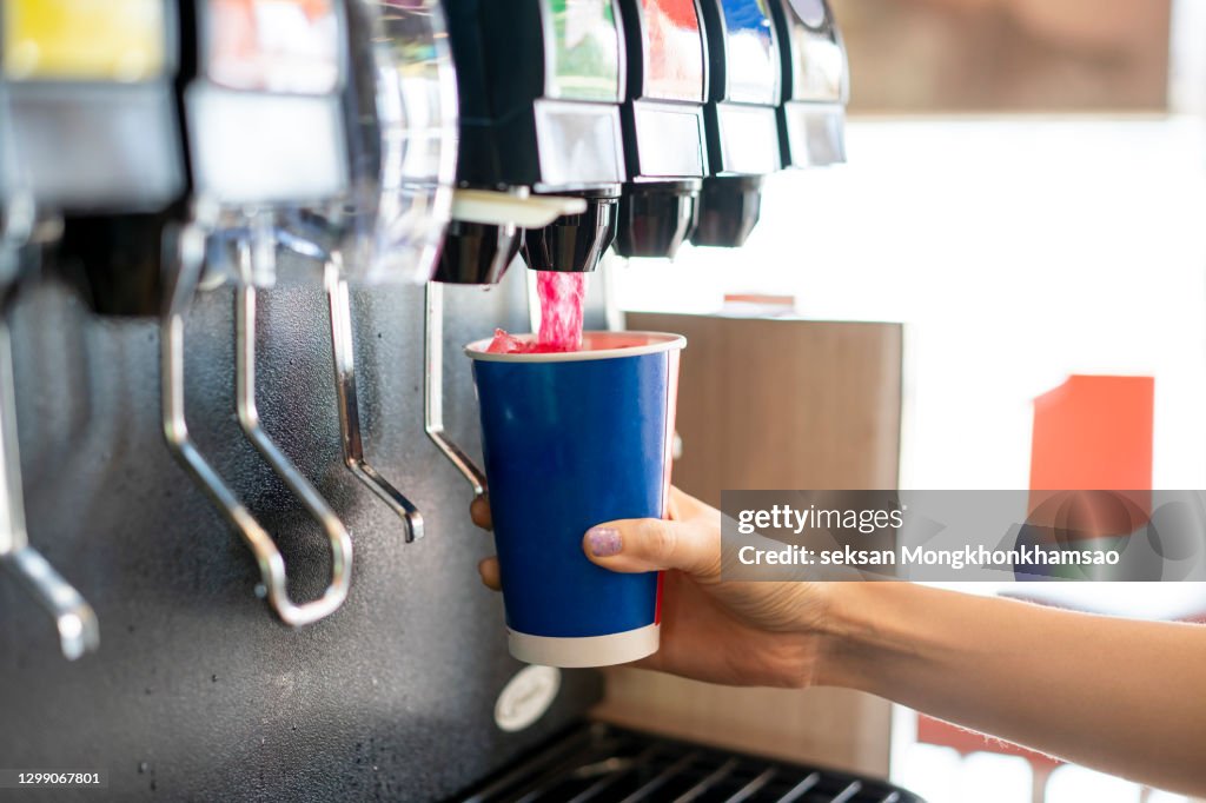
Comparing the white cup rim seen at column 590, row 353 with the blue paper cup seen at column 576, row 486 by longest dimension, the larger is the blue paper cup.
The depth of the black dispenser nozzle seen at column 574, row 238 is 0.752 m.
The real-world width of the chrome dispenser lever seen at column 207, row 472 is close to 0.038 m.
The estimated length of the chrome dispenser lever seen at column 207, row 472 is 0.146 m.
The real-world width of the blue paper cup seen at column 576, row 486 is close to 0.075 m.
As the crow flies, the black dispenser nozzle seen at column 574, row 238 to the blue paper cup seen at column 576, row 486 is 0.102 m.
